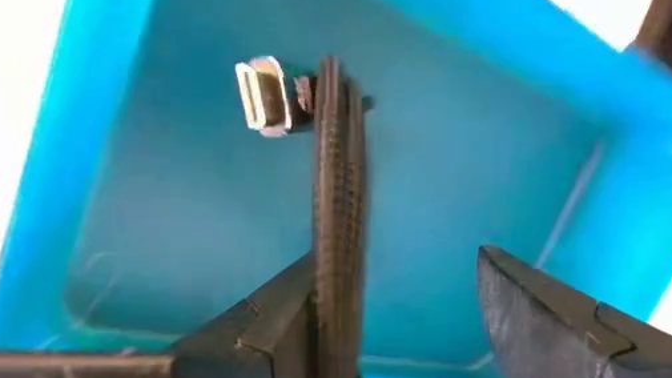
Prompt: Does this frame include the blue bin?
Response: yes

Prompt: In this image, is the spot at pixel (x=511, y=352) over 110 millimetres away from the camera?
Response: no

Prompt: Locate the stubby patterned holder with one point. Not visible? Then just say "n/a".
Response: n/a

